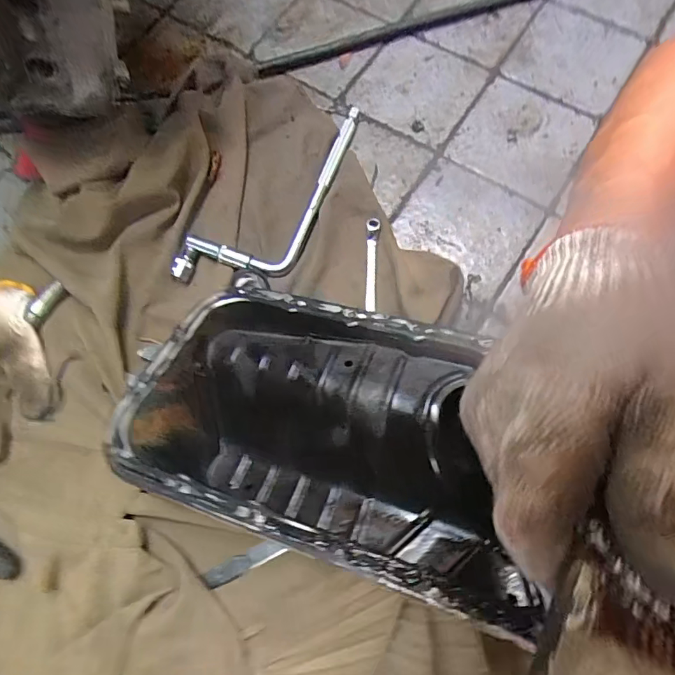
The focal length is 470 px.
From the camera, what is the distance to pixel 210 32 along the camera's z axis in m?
0.615

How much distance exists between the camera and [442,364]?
405 millimetres

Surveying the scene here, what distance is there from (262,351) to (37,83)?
0.360 metres

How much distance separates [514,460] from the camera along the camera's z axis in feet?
0.531

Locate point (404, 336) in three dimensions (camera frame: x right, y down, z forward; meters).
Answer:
(0.058, -0.001, 0.406)

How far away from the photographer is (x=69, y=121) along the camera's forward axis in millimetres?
524

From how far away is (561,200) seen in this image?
564 mm

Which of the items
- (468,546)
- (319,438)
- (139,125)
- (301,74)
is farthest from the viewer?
(301,74)

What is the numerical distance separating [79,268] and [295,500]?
350 millimetres

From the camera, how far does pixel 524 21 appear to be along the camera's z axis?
61.5 cm

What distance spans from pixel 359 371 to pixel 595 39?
551 millimetres

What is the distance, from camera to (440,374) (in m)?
0.400

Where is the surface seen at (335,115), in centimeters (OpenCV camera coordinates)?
(-0.2, -28.8, 60.8)

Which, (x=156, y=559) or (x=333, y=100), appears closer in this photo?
(x=156, y=559)

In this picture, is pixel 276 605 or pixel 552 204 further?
pixel 552 204

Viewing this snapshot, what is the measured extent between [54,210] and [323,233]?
30.6 cm

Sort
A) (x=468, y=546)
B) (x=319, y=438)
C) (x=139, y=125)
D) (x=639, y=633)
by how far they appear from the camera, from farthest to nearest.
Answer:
1. (x=139, y=125)
2. (x=319, y=438)
3. (x=468, y=546)
4. (x=639, y=633)

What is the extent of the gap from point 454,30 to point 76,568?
0.763 m

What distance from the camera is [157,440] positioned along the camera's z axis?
0.393 meters

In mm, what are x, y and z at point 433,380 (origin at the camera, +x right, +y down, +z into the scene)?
(81, 36, 397)

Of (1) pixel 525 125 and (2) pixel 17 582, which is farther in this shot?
(1) pixel 525 125

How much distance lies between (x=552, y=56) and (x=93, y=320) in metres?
0.645

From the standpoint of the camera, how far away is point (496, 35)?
613mm
